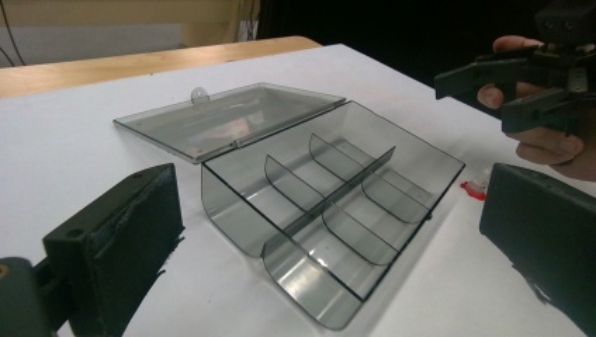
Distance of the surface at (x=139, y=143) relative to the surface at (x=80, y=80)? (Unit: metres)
approx 0.168 m
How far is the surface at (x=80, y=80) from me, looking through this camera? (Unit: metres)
0.346 m.
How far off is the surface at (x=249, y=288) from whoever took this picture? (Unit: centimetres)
The depth is 17.9 cm.
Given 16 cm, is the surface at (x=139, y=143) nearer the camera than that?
no
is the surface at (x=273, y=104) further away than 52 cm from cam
no
